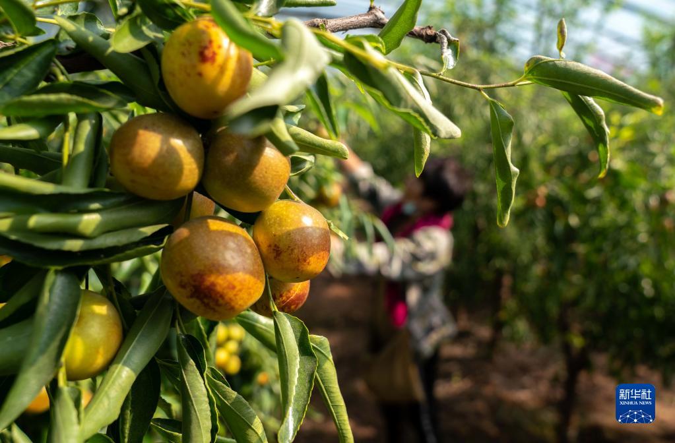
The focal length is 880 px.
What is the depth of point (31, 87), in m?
0.315
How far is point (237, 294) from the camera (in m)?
0.322
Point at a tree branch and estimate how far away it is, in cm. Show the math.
Position in the image: (372, 22)
Opposite edges: (304, 22), (439, 31)
Span in pixels = √((439 - 304)² + (31 - 22)²) = 135 px
Physical span ≈ 5.9 cm
Depth = focal length · physical span / span in pixels = 880 · 5.9 / 135 = 38.5 cm
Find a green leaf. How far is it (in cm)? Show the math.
Position in the image: (128, 363)
Opposite edges: (85, 438), (167, 297)
Span in pixels = √((167 - 85)² + (438 - 297)²) = 163 px
Physical span ≈ 5.8 cm
Depth = focal length · physical span / span in pixels = 880 · 5.8 / 163 = 31.3 cm
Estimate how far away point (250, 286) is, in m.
0.326
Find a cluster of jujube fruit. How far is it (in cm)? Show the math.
Position in the image: (225, 178)
Opposite edges: (171, 35), (266, 313)
Span in pixels = √((266 - 171)² + (313 - 35)²) = 294 px
Physical span ≈ 10.6 cm
Depth = focal length · physical span / span in pixels = 880 · 10.6 / 294 = 31.7 cm
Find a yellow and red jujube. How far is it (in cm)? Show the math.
Position in the image: (212, 267)
Opposite edges: (174, 233), (251, 304)
Span in pixels = √((251 - 174)² + (304 - 233)²) = 105 px
Physical span ≈ 3.8 cm
Depth = focal length · physical span / span in pixels = 880 · 3.8 / 105 = 31.8 cm
